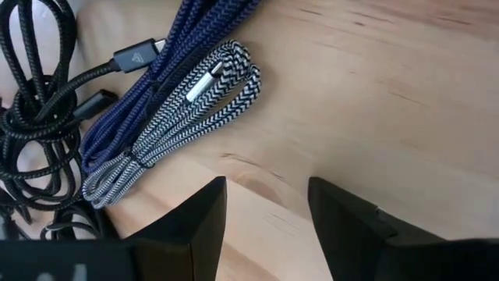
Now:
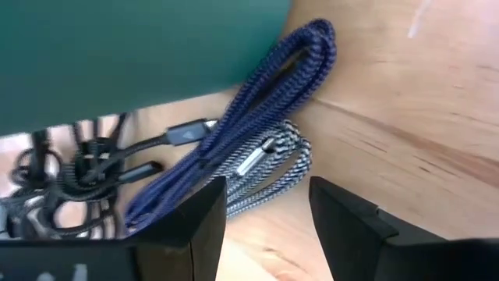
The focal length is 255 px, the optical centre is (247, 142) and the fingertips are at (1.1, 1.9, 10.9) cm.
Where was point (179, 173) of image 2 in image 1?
[132, 101]
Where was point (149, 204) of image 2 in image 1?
[105, 137]
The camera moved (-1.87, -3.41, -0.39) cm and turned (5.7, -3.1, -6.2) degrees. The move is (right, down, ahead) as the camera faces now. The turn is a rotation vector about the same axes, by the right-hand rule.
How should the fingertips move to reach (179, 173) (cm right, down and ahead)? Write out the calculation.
Match in image 1: (132, 101)
Lens distortion: small
Without the rotation = (132, 101) rotated by (-5.7, 3.1, 6.2) degrees = (153, 116)
Shift in y = 116 - 173 = -57 px
Pixels from centre = 116 - 142 = -26 px
Depth = (focal length * move down - pixels from centre * move ahead) / shift = (255 * (-3.41) - (-26) * (-0.39)) / (-57) = (-869.55 - 10.14) / (-57) = -879.69 / (-57) = 15.4 cm
Right of the camera = (x - centre x) * depth / focal length = (179 - 247) * 15.4 / 255 = -4.1 cm
Down from the camera = (y - centre y) * depth / focal length = (173 - 142) * 15.4 / 255 = 1.9 cm
Offset = (right, down, depth) - fingertips = (-4.1, 1.9, 15.4) - (1.1, 1.9, 10.9) = (-5.2, 0.0, 4.5) cm
Between the fingers? no
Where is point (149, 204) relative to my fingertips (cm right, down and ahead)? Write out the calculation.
Match in image 1: (105, 137)
Lens distortion: small
Without the rotation = (105, 137) rotated by (-5.7, 3.1, 6.2) degrees = (123, 148)
Shift in y = 148 - 204 = -56 px
Pixels from centre = 148 - 142 = 6 px
Depth = (focal length * move down - pixels from centre * move ahead) / shift = (255 * (-3.41) - 6 * (-0.39)) / (-56) = (-869.55 - (-2.34)) / (-56) = -867.21 / (-56) = 15.5 cm
Right of the camera = (x - centre x) * depth / focal length = (149 - 247) * 15.5 / 255 = -6.0 cm
Down from the camera = (y - centre y) * depth / focal length = (204 - 142) * 15.5 / 255 = 3.8 cm
Offset = (right, down, depth) - fingertips = (-6.0, 3.8, 15.5) - (1.1, 1.9, 10.9) = (-7.1, 1.9, 4.6) cm
Between the fingers? no
